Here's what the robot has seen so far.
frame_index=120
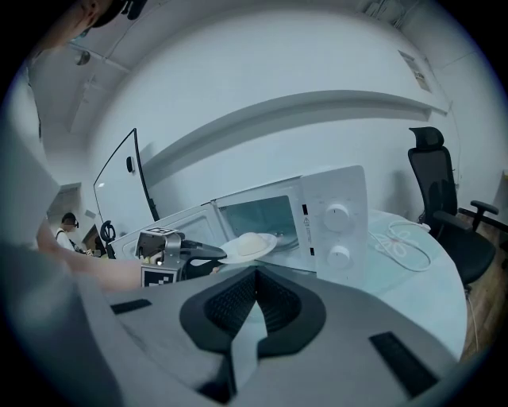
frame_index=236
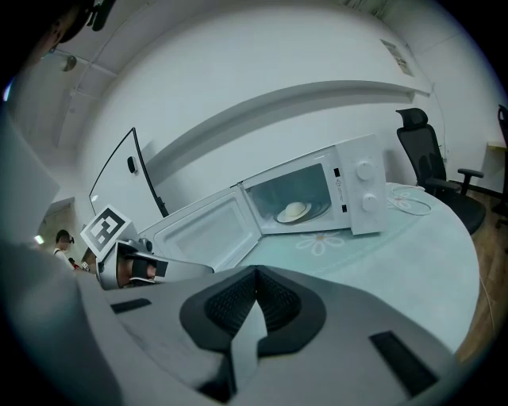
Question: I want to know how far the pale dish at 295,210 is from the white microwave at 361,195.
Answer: 23.3 cm

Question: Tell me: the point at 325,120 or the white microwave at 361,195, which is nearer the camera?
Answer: the white microwave at 361,195

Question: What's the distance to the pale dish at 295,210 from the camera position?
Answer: 43.2 cm

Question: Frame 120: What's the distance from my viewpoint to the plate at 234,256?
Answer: 27.6 cm

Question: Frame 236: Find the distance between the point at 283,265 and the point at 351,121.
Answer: 109.6 cm

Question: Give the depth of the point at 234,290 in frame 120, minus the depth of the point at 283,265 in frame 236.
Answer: -24.2 cm

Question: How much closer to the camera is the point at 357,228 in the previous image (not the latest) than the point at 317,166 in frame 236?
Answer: 16.2 cm

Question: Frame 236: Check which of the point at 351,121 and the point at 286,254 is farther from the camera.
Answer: the point at 351,121

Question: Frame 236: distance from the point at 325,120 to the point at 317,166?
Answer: 70.5 cm

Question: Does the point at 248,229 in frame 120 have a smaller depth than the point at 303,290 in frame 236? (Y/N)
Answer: N

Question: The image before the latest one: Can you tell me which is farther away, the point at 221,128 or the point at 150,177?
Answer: the point at 150,177

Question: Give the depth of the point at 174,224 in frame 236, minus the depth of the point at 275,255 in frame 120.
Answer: -7.4 cm

